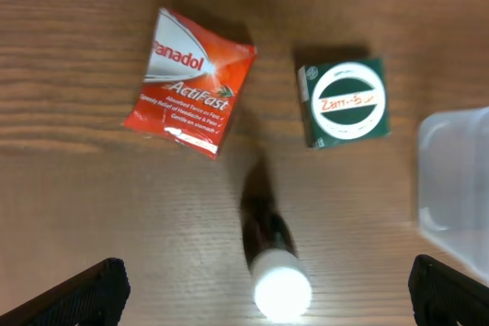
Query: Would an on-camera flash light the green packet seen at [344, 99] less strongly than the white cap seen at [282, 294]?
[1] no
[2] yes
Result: 2
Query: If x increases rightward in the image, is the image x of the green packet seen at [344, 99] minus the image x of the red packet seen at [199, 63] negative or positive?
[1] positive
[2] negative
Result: 1
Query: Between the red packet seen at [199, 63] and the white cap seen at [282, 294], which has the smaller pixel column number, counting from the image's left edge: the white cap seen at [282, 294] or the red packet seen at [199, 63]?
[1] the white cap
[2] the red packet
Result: 2
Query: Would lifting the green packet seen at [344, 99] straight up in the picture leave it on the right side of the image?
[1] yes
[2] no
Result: 1
